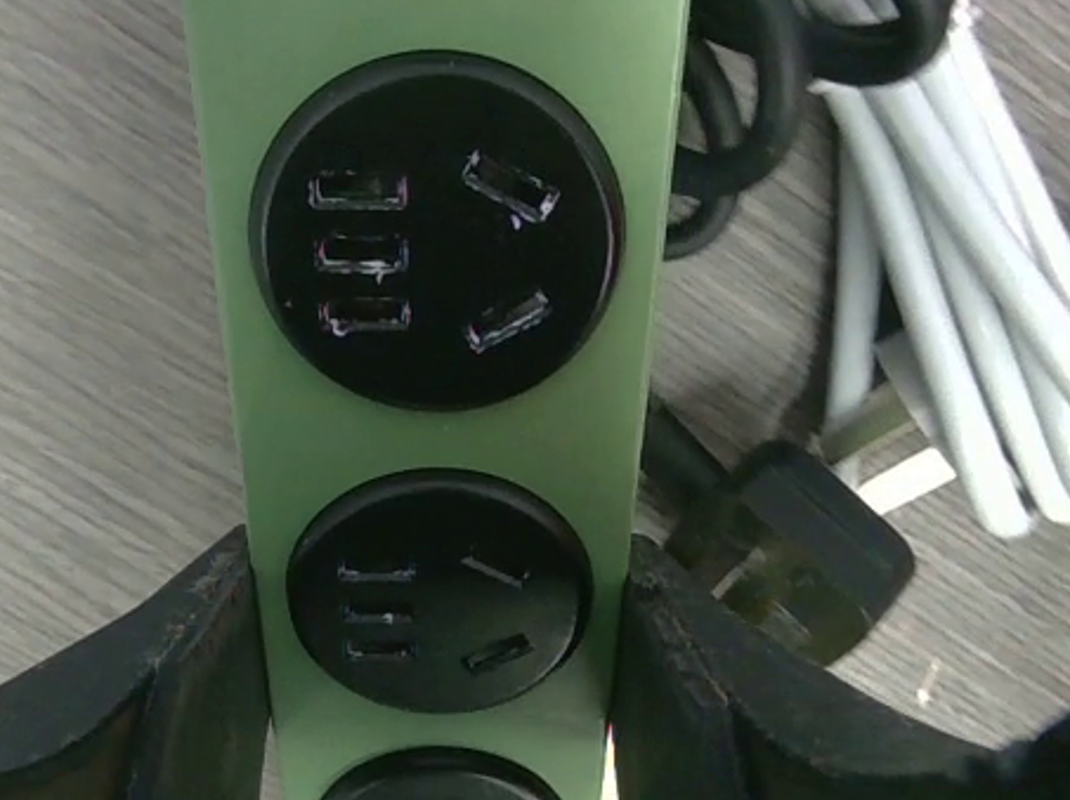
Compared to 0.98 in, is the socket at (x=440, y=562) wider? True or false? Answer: True
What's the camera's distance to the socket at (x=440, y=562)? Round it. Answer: Approx. 5 in
